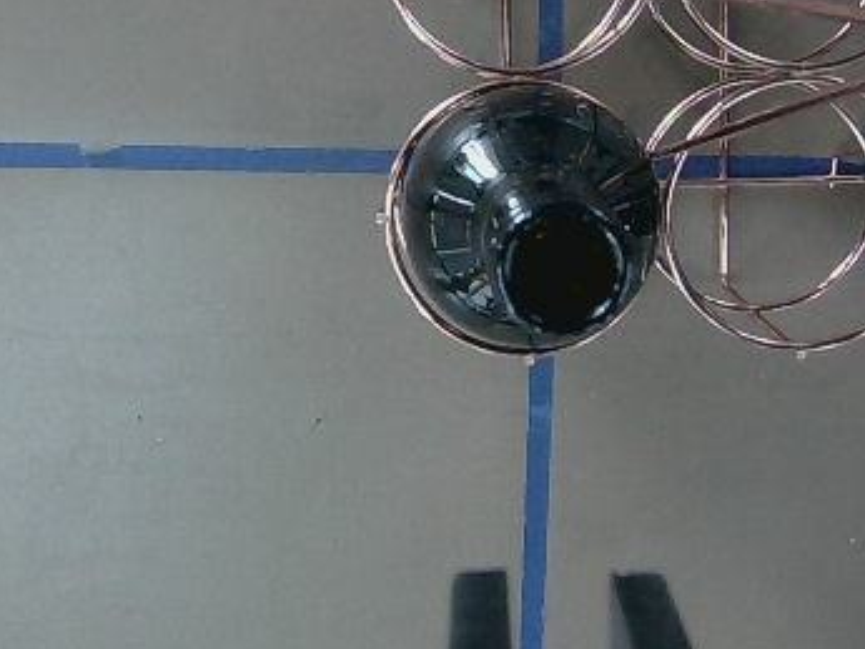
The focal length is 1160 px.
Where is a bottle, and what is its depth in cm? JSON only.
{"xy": [535, 266], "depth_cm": 21.8}
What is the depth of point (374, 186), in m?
0.473
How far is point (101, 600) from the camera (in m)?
0.495
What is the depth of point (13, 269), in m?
0.477
